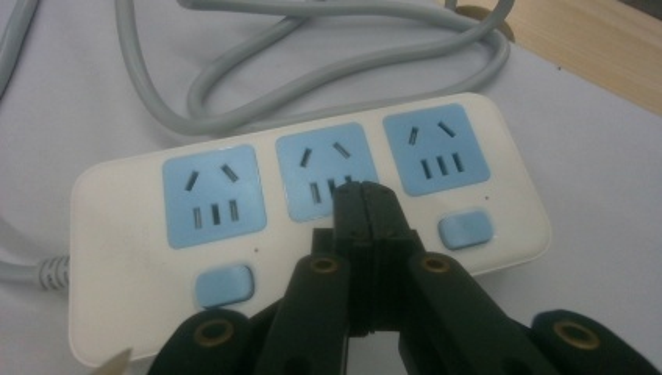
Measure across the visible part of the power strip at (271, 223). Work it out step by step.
Physical size ≈ 16.4 cm
Edge pixels: (71, 273), (521, 162)
Size in the image = √((521 - 71)² + (273 - 162)²) = 463 px
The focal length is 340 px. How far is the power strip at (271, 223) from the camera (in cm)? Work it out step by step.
Depth = focal length · physical size / size in the image = 340 · 16.4 / 463 = 12.0 cm
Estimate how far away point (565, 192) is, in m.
0.158
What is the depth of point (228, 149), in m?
0.127
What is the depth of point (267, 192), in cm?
12.1
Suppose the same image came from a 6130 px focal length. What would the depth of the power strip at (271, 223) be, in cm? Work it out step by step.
Depth = focal length · physical size / size in the image = 6130 · 16.4 / 463 = 217.1 cm
